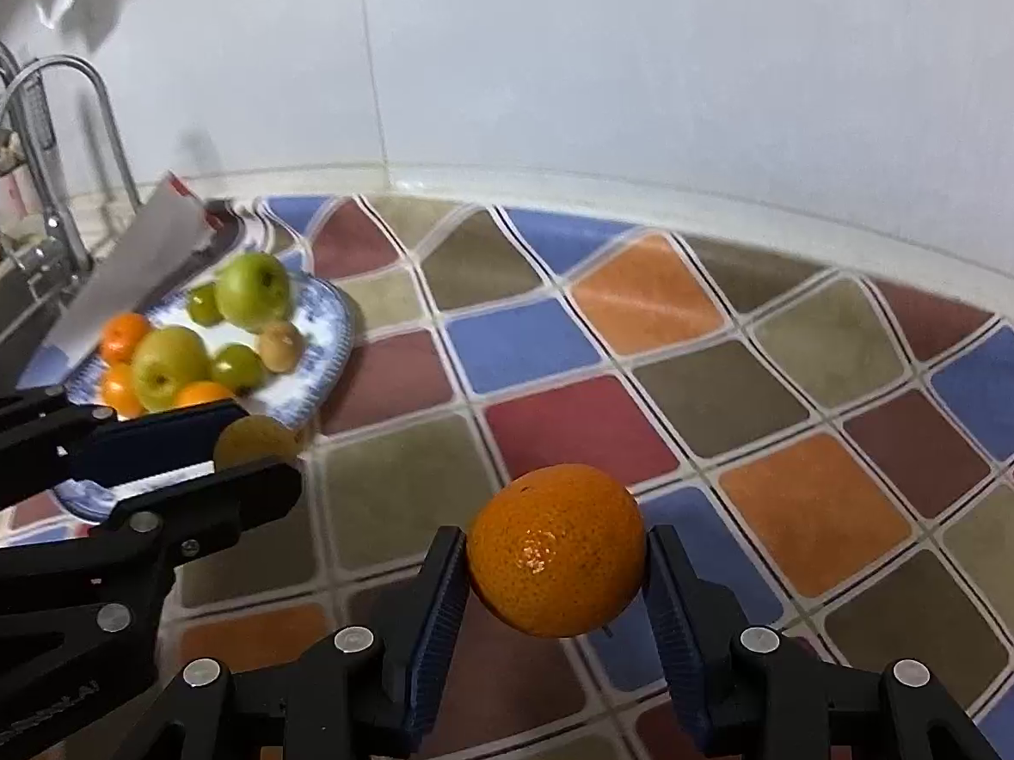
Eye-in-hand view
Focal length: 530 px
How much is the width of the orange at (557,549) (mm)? 38 mm.
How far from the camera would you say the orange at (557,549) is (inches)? 3.9 in.
